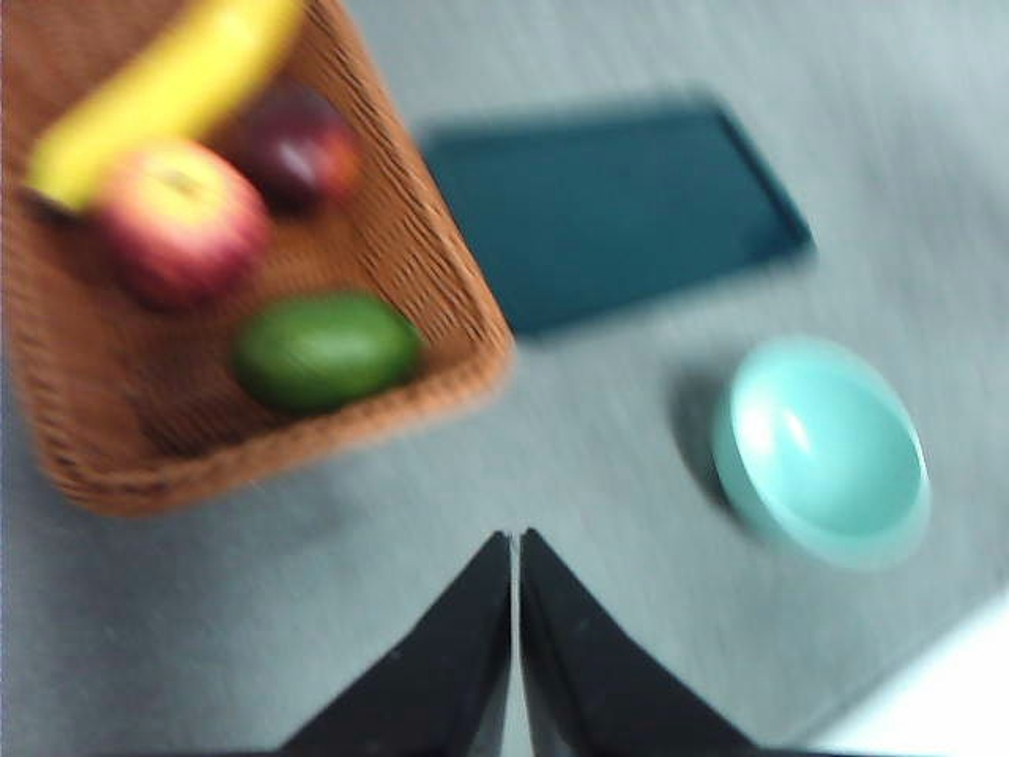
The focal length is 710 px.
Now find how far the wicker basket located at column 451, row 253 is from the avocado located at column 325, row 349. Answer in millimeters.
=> About 84 mm
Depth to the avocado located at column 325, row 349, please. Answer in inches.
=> About 12.5 in
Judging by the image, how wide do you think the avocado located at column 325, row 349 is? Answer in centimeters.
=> About 5.4 cm
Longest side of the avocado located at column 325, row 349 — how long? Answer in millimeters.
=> About 82 mm
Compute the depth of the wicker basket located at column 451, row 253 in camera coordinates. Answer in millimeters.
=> About 361 mm
